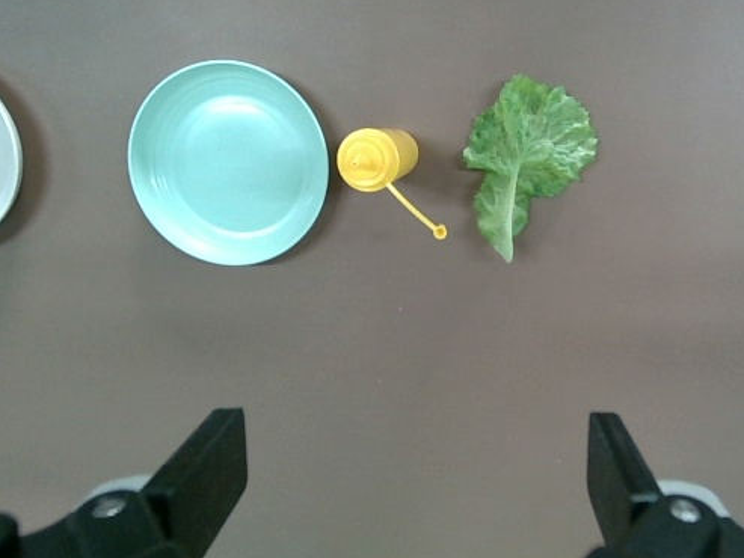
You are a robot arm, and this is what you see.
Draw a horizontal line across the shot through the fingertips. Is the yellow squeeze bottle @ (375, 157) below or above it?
above

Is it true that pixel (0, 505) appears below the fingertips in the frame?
yes

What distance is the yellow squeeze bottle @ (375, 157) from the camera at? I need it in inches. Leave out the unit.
17.0

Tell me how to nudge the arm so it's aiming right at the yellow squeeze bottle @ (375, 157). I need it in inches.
left: 2.0, up: 2.7

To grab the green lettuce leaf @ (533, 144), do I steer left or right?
right

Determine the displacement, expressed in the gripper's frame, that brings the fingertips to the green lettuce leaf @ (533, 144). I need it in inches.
right: 3.3, up: 3.1, forward: 15.7

